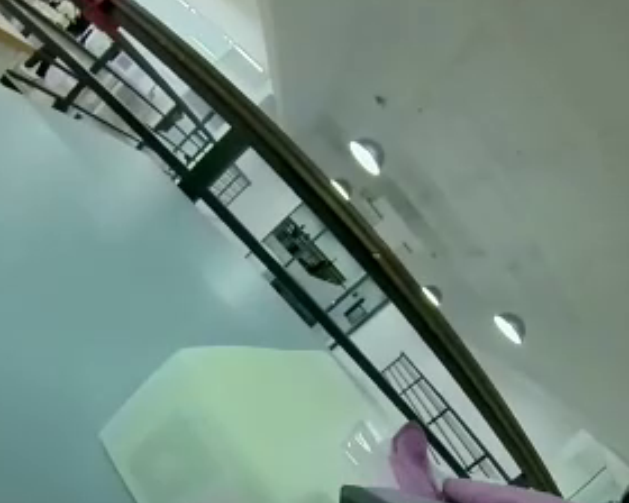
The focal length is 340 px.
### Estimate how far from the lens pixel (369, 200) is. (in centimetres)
748.3 cm

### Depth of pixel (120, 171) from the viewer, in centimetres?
44.4 cm

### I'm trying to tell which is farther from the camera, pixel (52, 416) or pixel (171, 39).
pixel (171, 39)

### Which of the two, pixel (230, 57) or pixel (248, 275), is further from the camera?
pixel (230, 57)

